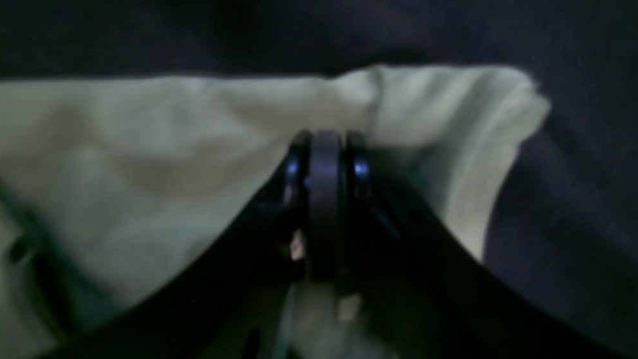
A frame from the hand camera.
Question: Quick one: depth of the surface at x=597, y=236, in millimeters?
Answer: 130 millimeters

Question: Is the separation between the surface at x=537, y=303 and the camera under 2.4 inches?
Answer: no

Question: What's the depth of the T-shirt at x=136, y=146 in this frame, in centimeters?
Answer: 13 centimeters

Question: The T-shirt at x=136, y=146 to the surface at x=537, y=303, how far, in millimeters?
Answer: 164 millimeters

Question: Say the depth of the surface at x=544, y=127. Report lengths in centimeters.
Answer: 12 centimeters

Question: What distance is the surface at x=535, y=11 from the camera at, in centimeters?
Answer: 12 centimeters

